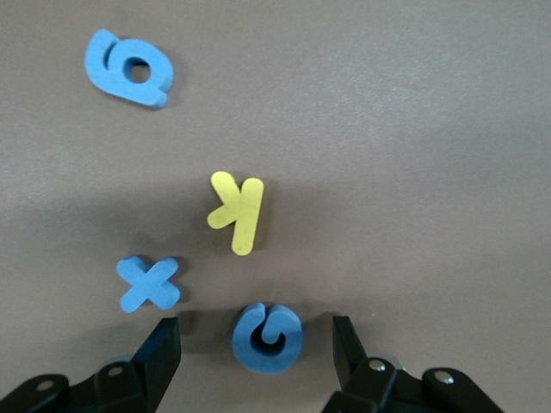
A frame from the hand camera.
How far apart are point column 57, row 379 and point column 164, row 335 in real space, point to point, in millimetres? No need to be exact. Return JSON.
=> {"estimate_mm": 39}
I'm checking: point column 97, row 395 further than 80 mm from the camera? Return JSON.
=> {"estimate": true}
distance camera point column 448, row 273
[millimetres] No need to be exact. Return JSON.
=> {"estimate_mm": 151}
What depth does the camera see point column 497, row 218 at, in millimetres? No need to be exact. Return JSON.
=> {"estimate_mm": 148}
